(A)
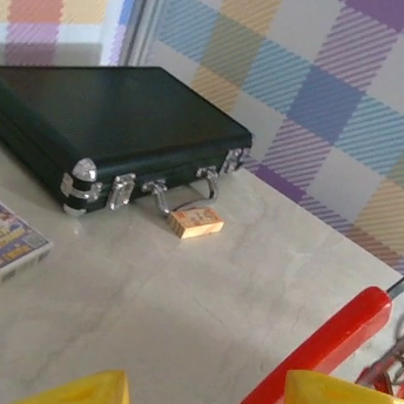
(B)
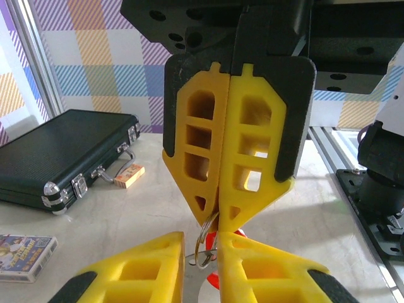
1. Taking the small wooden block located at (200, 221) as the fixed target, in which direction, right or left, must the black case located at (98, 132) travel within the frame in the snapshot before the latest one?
right
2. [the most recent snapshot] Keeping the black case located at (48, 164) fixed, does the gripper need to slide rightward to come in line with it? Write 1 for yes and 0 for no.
0
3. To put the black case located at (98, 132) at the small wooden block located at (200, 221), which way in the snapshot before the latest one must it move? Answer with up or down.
down
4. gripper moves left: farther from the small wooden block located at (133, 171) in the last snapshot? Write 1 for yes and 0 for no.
0
